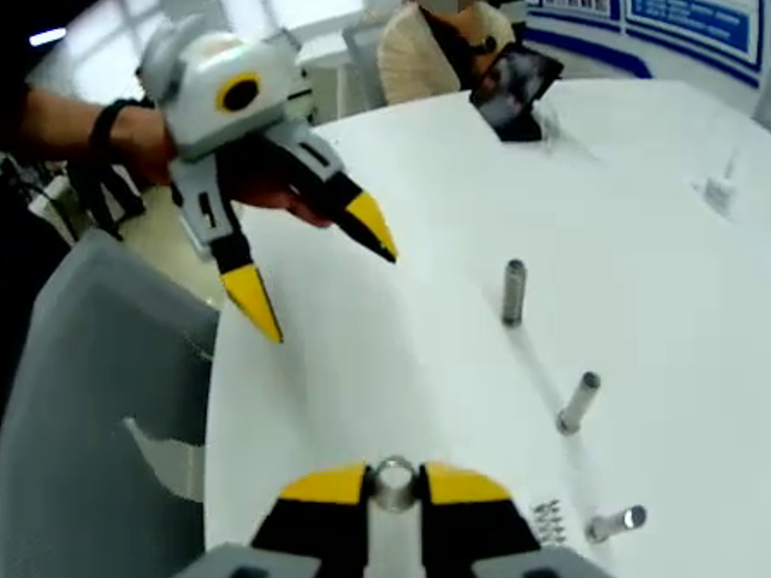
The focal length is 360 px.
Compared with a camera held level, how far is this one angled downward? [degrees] 45°
